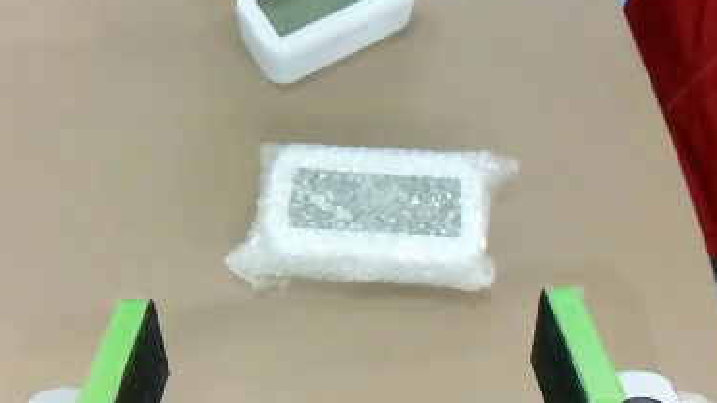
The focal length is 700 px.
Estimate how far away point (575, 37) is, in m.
0.57
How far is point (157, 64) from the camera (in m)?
0.55
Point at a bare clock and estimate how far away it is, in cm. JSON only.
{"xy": [324, 4], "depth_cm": 52.3}
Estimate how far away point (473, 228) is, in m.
0.43
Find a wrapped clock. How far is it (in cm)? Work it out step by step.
Position in the image: (372, 214)
Opposite edges: (258, 215), (489, 219)
Span in the image = √((489 - 258)² + (219 - 215)²) = 231 px
Real span ≈ 14.5 cm
Depth = focal length · real span / span in the image = 700 · 14.5 / 231 = 43.9 cm
